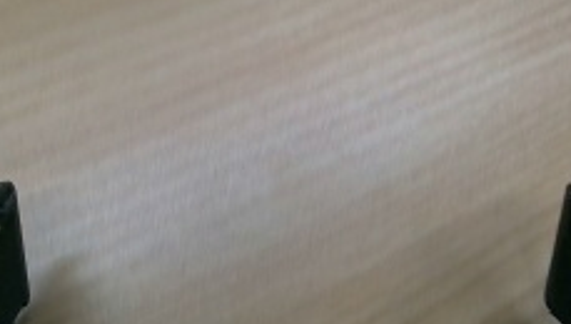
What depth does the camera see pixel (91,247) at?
Close to 10.1 cm.
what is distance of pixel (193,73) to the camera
The depth is 12.1 cm.
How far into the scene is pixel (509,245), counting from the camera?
It's about 11.2 cm away.
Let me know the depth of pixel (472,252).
Approximately 11.0 cm.
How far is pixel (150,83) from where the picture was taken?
Around 11.9 cm.
